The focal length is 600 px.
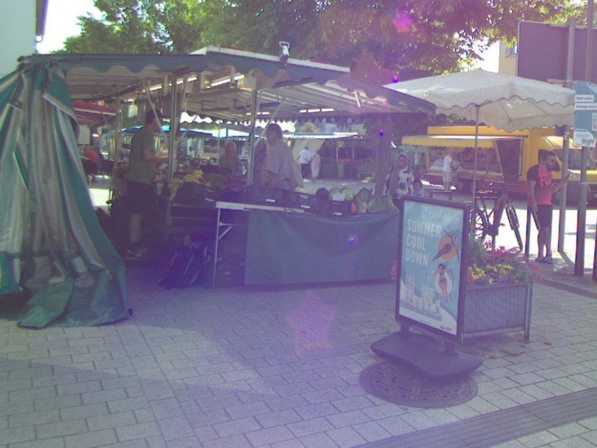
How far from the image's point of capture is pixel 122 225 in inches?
342

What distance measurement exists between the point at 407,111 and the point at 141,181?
3.41 metres

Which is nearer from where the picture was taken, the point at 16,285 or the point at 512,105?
the point at 16,285

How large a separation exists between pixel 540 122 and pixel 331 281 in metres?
5.68

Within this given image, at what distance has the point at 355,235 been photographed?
22.1ft

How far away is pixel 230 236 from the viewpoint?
788 centimetres

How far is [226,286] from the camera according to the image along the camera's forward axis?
6457 mm

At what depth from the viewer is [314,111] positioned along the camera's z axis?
9.63 meters

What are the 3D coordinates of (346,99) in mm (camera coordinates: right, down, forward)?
(638, -1575, 7760)

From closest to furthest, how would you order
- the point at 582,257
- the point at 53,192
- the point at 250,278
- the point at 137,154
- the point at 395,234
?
the point at 395,234, the point at 53,192, the point at 250,278, the point at 137,154, the point at 582,257

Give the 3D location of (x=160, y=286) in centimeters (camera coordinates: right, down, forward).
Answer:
(-135, 59, 623)

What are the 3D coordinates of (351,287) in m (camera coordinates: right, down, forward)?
(0.59, 0.66, 6.57)

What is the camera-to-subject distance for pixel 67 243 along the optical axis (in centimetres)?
537

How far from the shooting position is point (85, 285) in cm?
532

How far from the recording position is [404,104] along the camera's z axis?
6.40 meters

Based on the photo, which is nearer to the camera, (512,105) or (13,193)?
(13,193)

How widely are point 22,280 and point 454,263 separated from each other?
359 centimetres

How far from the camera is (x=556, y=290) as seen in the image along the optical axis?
668 cm

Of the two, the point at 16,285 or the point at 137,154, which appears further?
the point at 137,154

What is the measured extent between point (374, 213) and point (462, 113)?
15.9 feet

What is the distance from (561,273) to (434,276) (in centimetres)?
454

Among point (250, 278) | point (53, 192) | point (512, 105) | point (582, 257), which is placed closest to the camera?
point (53, 192)

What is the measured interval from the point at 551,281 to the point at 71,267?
540 cm
